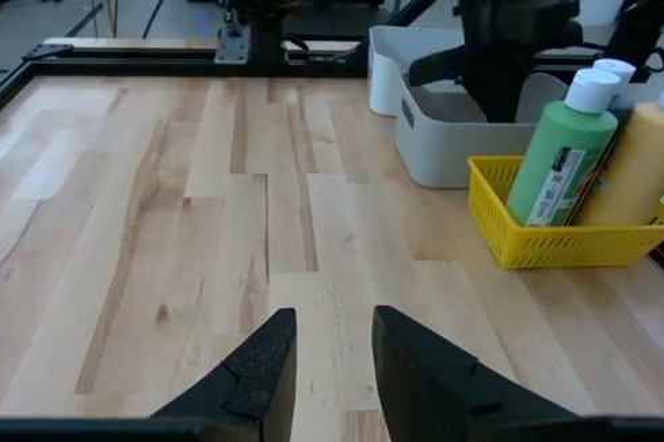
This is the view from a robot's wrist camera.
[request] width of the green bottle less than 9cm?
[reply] yes
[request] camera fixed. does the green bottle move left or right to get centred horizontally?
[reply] left
